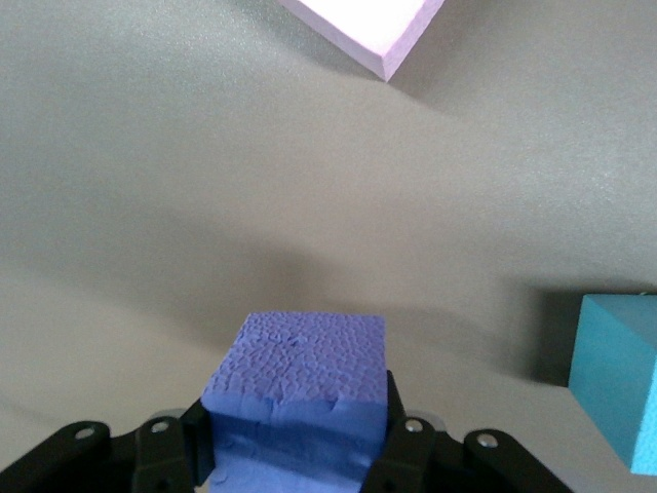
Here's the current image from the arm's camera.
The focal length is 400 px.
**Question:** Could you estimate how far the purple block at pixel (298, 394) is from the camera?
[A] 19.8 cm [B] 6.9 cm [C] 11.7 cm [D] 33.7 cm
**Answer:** [C]

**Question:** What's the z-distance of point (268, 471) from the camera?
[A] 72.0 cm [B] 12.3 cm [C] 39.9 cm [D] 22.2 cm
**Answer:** [B]

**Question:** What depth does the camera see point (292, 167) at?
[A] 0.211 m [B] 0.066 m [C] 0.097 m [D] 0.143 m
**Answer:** [A]

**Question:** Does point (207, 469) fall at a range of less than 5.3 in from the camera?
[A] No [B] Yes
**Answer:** [B]

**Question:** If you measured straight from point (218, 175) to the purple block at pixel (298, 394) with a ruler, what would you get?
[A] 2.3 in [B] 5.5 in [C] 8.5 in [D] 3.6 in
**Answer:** [B]

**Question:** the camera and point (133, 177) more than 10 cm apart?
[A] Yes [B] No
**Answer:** [A]

